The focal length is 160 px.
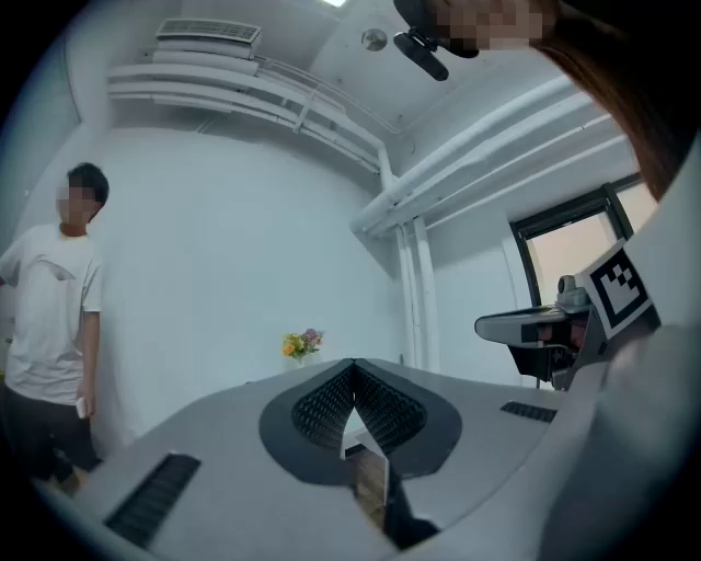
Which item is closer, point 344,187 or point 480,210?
point 480,210

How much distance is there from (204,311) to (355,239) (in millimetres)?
1222

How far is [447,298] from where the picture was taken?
1.188m

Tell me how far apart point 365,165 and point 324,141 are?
18.02 inches

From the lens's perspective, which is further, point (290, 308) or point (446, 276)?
point (446, 276)

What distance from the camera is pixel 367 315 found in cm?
132.1

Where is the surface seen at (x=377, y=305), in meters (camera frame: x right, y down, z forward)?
(0.225, 0.215, 1.407)

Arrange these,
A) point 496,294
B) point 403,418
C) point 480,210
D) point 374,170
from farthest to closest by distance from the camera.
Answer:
point 374,170 → point 480,210 → point 496,294 → point 403,418

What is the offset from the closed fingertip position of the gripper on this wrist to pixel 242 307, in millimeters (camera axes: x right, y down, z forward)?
(-619, 99, 717)

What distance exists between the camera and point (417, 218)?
3.981 ft

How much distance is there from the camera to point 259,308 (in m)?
0.880

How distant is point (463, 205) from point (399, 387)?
1530 millimetres

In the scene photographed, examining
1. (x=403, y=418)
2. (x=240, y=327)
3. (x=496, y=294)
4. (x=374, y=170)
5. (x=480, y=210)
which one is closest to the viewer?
(x=403, y=418)

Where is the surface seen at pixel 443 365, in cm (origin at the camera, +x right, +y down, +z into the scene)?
(72.3, 67.2, 112.2)

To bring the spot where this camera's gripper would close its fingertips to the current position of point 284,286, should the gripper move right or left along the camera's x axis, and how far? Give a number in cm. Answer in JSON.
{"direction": "left", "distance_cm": 42.9}

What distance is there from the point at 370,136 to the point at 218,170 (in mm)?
1263

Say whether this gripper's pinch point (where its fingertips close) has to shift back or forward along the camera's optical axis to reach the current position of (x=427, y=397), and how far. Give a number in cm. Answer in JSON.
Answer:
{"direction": "back", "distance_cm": 5.0}

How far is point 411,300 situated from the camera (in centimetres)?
117.4

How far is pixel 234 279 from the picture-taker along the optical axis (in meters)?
0.833

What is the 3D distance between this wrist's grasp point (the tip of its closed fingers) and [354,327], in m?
1.154

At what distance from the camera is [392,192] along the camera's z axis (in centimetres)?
102.7

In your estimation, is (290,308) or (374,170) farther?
(374,170)

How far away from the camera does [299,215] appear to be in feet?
3.828

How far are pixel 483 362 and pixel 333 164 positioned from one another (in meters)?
2.178

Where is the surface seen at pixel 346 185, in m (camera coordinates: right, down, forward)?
(-0.047, -0.962, 1.542)

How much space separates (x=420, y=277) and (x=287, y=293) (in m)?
0.972

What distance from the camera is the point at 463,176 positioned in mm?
832
